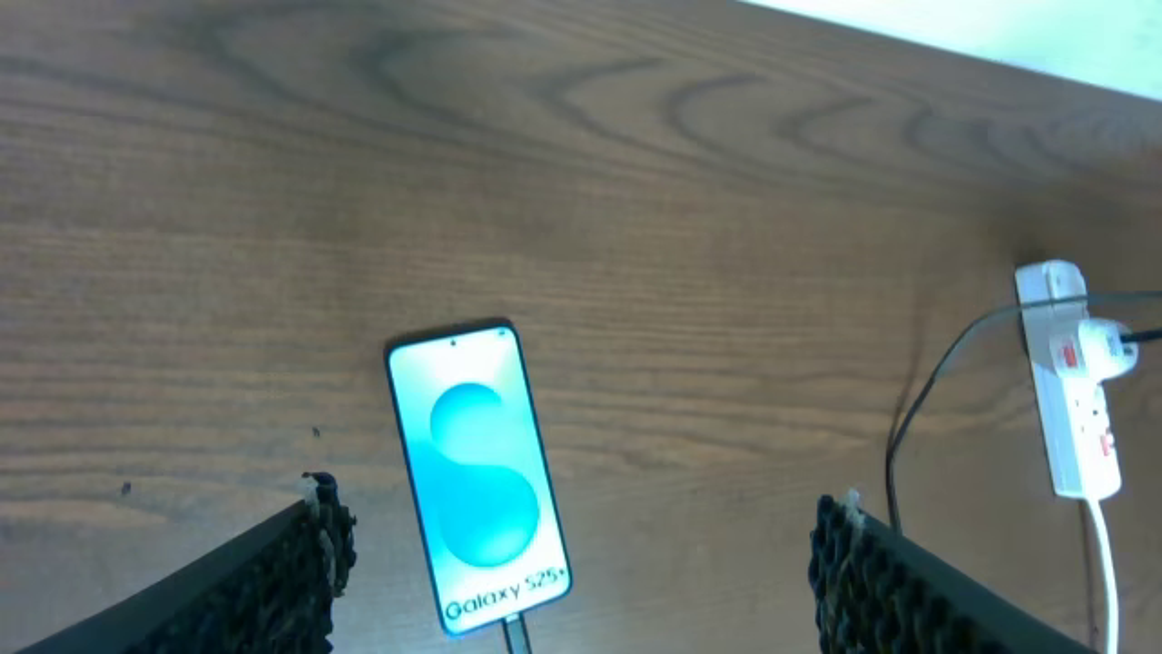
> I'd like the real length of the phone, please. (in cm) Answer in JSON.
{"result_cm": 16.0}
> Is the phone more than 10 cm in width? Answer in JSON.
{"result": false}
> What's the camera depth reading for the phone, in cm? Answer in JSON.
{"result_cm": 32.5}
